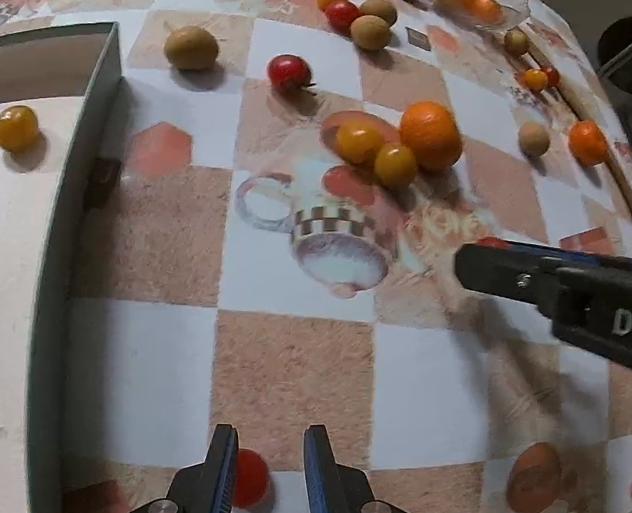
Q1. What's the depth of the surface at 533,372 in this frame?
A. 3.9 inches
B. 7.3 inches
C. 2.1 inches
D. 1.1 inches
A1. B

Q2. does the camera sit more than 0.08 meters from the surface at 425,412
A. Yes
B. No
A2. A

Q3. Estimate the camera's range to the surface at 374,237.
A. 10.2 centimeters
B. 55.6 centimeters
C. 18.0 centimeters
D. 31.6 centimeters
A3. C

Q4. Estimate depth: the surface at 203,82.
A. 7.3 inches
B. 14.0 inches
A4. A

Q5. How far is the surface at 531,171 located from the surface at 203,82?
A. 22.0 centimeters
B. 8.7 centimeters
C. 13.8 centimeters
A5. A

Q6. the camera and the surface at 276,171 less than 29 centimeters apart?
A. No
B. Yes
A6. B

